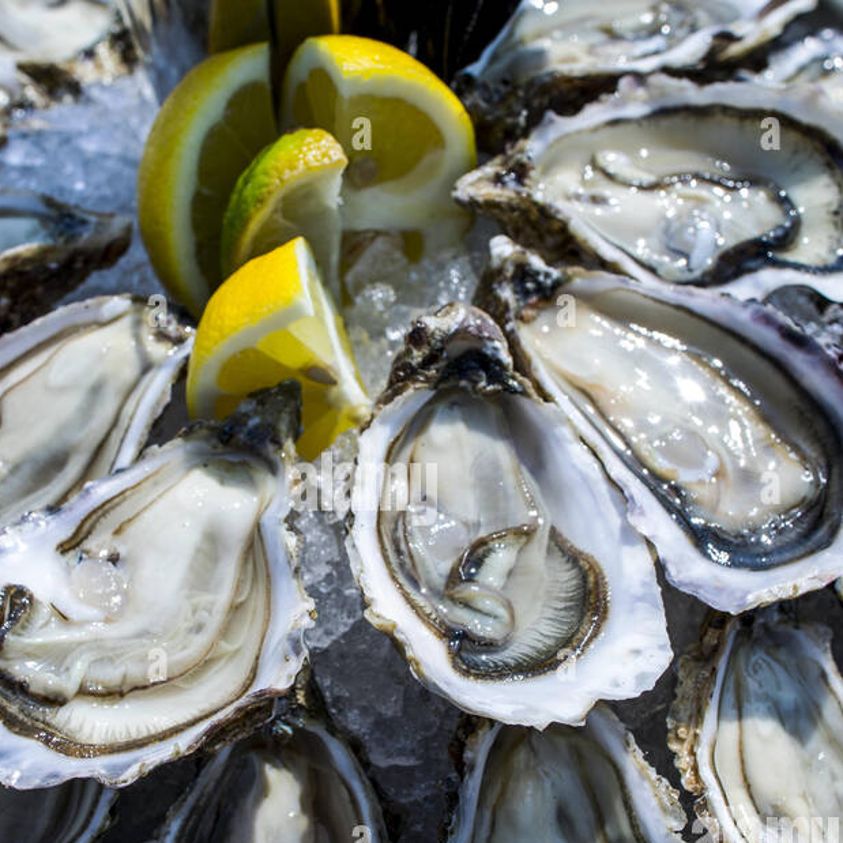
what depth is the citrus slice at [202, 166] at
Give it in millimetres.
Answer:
322mm
